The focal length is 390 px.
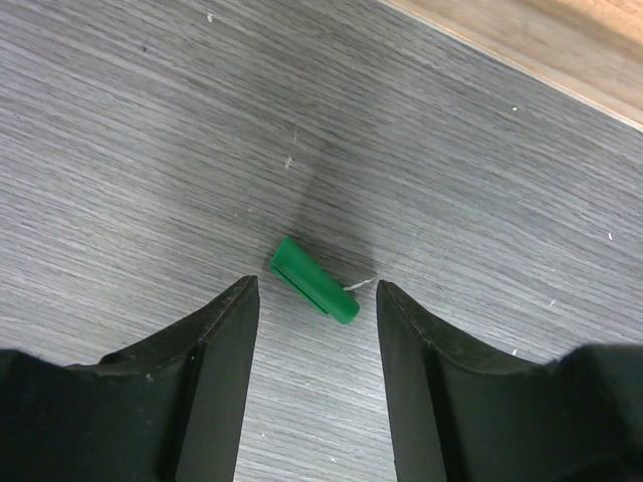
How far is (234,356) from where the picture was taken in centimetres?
10.7

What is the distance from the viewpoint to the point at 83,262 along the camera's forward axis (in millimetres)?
155

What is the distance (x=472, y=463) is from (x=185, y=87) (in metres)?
0.140

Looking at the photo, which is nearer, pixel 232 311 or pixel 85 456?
pixel 85 456

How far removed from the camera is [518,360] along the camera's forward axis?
0.074m

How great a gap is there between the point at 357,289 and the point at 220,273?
0.056 m

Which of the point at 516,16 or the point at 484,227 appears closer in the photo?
the point at 516,16

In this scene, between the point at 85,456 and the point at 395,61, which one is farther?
the point at 395,61

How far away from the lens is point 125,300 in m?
0.160

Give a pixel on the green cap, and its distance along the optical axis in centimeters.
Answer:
(313, 280), 15.3 centimeters

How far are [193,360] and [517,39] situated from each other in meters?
0.130

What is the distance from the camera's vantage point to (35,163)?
144mm

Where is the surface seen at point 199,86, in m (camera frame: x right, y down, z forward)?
(-0.044, -0.056, 0.140)

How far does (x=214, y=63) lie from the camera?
0.454 feet

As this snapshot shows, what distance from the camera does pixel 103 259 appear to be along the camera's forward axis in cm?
15.5

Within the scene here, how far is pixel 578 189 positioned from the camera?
6.18 inches

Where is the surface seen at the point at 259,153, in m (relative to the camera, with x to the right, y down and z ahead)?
(-0.023, -0.033, 0.147)

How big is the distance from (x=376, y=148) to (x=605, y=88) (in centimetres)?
7.8
